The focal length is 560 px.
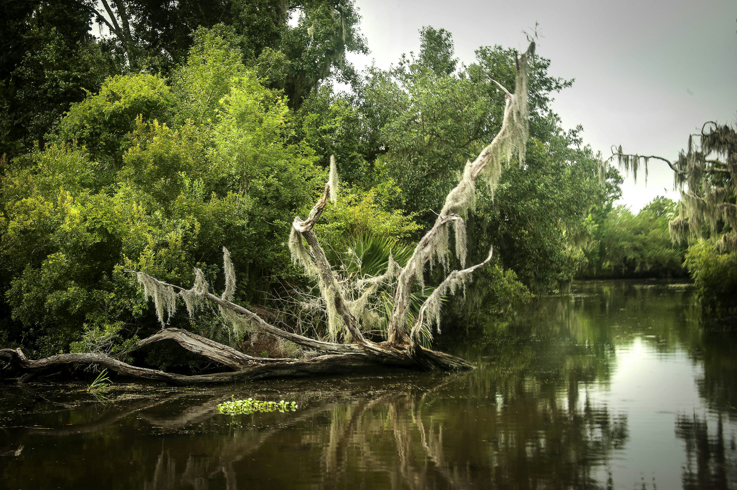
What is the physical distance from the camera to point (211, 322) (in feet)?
44.7

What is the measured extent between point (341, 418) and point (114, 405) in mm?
4393

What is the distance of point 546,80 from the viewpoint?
21.4 meters

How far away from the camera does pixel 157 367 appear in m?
14.1

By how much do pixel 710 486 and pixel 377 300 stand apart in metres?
9.17

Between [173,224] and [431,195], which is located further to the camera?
[431,195]

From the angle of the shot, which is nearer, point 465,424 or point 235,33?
point 465,424

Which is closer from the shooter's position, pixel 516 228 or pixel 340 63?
pixel 516 228

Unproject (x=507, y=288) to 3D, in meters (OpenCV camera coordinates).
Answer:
(5.22, 1.63, 21.06)

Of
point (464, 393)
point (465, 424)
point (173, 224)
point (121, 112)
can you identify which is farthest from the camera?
point (121, 112)

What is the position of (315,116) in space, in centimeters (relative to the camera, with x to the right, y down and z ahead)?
(-206, -500, 2192)

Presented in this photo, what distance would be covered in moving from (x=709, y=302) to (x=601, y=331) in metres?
6.76

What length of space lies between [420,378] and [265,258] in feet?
18.3

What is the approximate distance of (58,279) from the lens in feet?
41.9

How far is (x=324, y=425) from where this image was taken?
896cm

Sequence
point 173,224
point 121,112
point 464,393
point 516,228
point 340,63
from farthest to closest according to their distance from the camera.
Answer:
point 340,63 → point 516,228 → point 121,112 → point 173,224 → point 464,393

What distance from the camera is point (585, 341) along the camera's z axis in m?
18.6

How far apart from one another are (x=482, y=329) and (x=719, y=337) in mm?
7961

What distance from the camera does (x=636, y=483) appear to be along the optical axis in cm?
652

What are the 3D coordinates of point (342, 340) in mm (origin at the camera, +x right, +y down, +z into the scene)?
(-680, 2459, 14484)

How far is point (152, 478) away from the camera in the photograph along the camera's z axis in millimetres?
6645

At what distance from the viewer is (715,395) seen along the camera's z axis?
10.9 metres

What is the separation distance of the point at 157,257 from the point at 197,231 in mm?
1075
